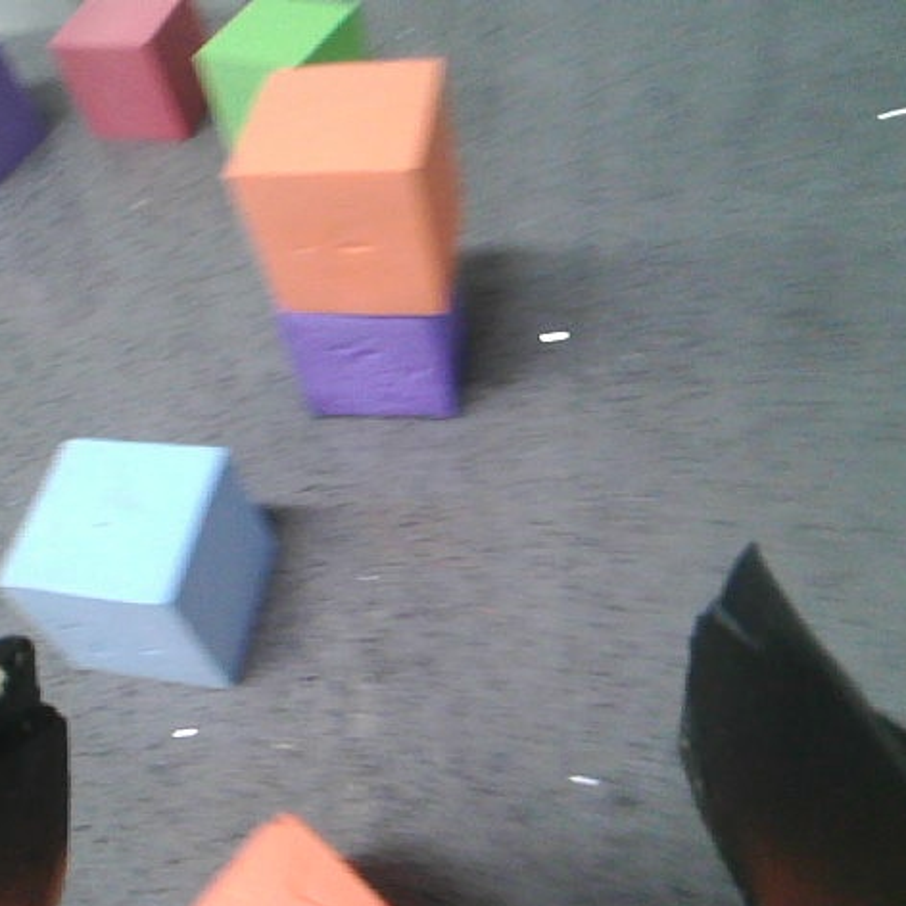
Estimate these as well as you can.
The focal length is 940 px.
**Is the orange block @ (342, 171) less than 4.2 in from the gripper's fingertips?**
Nope.

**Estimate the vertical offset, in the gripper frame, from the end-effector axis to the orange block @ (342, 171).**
1.8 in up.

